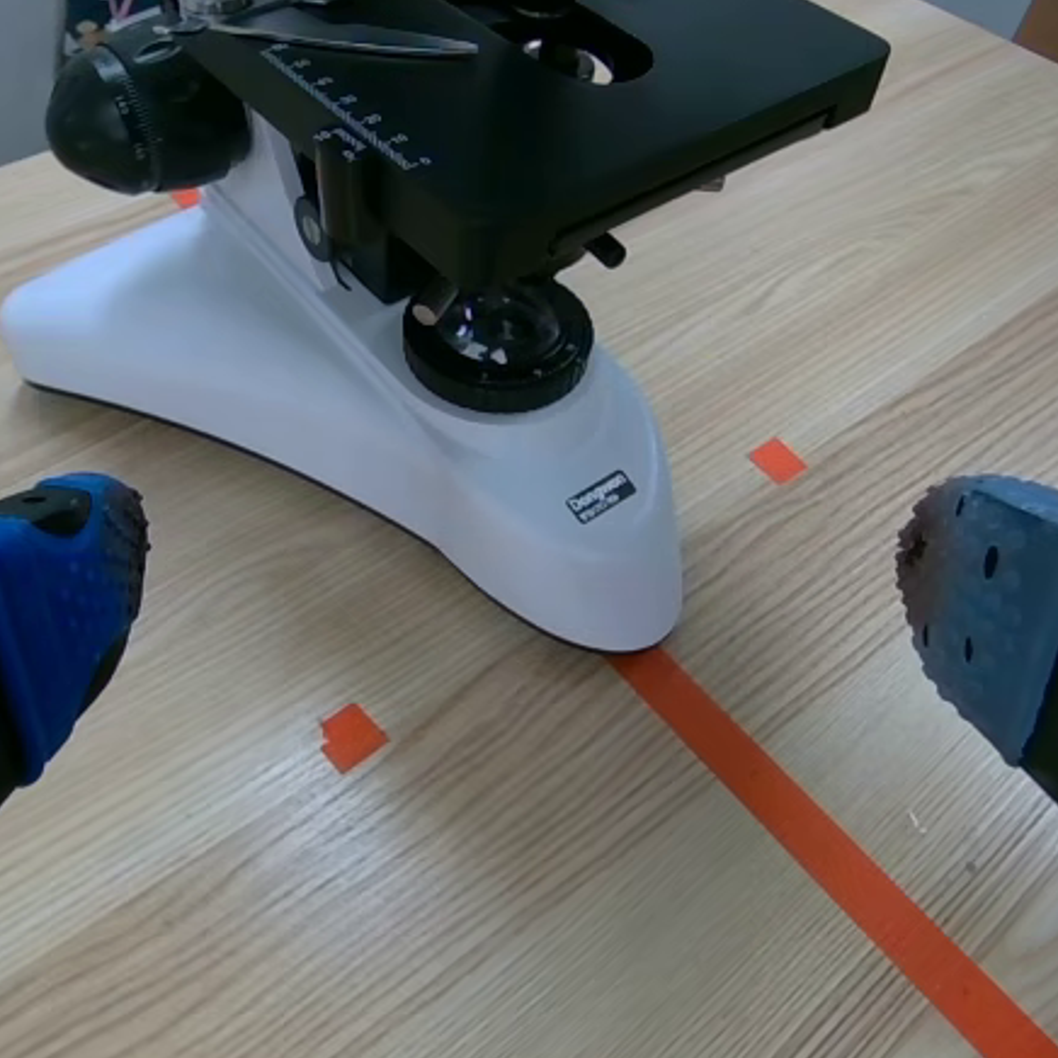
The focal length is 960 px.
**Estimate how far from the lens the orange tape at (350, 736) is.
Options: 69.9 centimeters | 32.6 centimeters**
32.6 centimeters

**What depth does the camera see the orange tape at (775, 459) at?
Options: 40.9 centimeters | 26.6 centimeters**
40.9 centimeters

